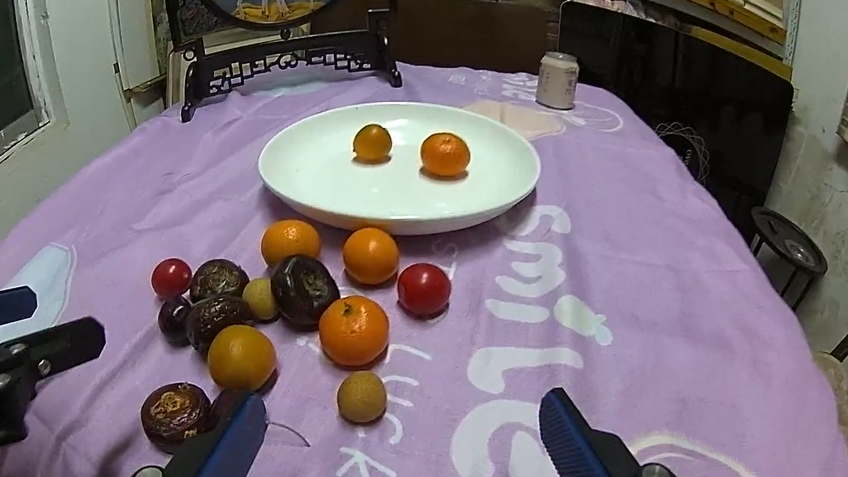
Would a computed width ratio of the small tan round fruit at pixel (x=360, y=397) over the mandarin at pixel (x=444, y=155) below one be a mistake?
no
With scissors working up from the picture's bottom, which of the small tan round fruit at pixel (x=360, y=397) or the mandarin at pixel (x=444, y=155) do they reach first?
the small tan round fruit
If the mandarin at pixel (x=444, y=155) were set centered on the small tan round fruit at pixel (x=360, y=397), would some of the small tan round fruit at pixel (x=360, y=397) still show around it when seen from above?
no
